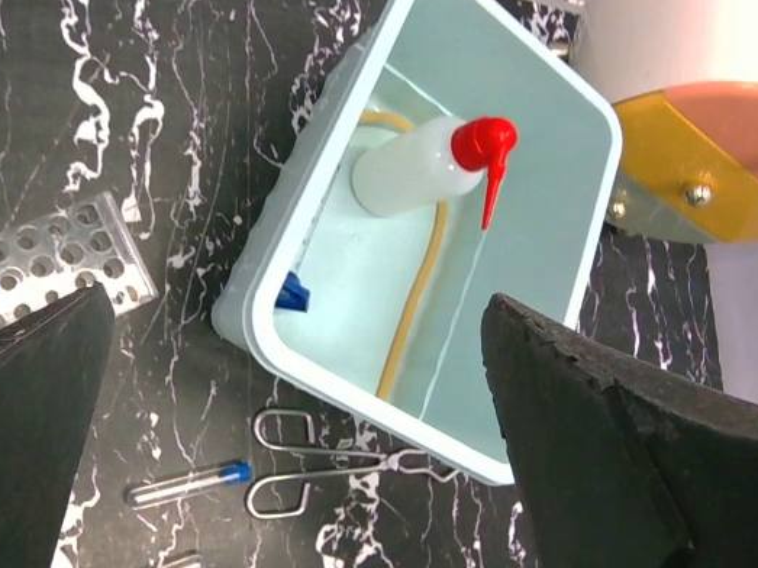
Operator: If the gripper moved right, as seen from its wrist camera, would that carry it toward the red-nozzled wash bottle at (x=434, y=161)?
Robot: yes
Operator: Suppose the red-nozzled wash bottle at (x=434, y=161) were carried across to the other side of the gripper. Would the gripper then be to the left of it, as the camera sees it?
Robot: no
